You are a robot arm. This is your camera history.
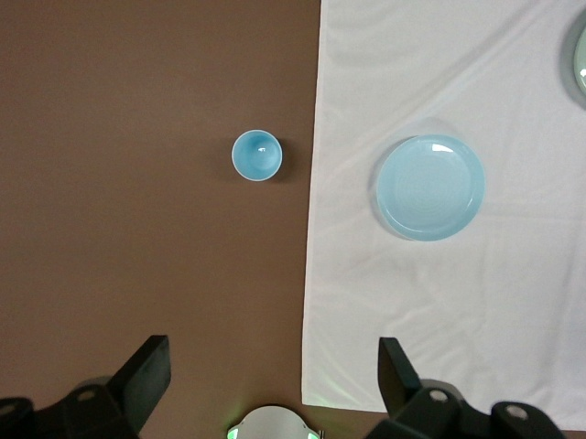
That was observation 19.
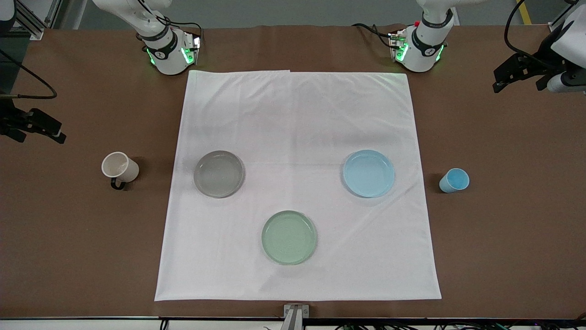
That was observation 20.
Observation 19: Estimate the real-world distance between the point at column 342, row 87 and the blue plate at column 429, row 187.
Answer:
22.7 centimeters
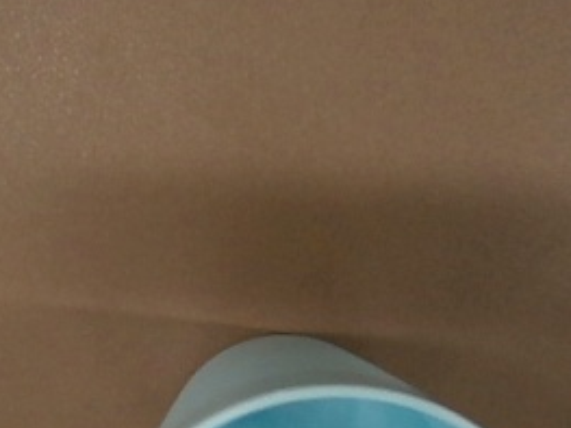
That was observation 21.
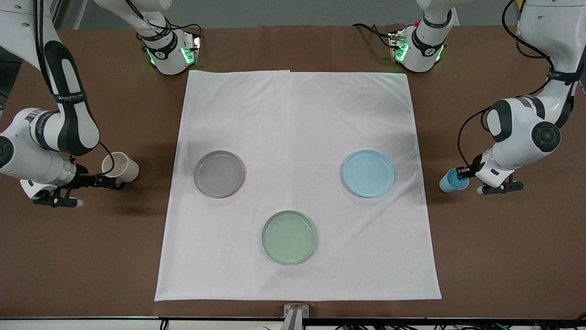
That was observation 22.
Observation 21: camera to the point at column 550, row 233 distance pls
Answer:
21.5 centimeters
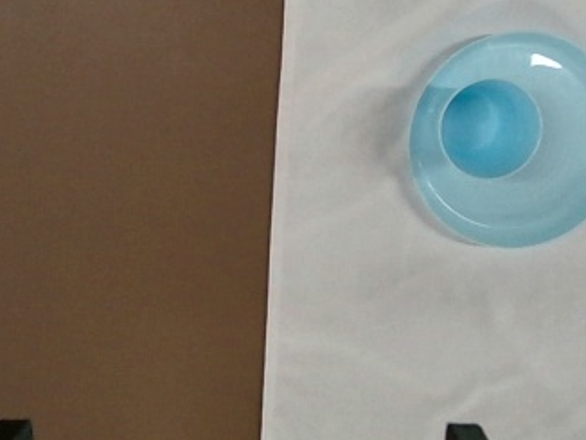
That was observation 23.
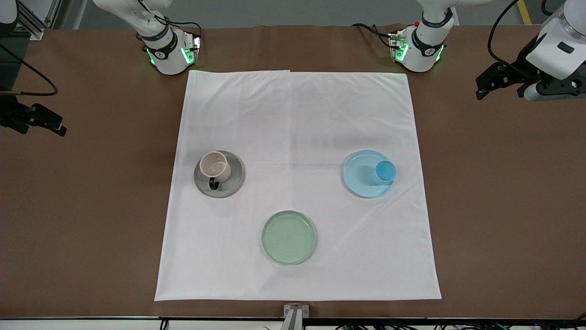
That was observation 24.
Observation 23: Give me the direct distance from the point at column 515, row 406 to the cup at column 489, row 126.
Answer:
26.6 centimeters
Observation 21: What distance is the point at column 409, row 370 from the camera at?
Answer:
21.3 centimeters
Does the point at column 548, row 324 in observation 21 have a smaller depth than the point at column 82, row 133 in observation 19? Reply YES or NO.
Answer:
YES
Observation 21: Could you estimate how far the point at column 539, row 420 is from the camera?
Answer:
21.8 centimeters
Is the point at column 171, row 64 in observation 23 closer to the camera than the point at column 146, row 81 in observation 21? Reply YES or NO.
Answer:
NO
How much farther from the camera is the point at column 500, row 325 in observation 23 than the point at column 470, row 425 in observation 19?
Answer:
54.4 centimeters
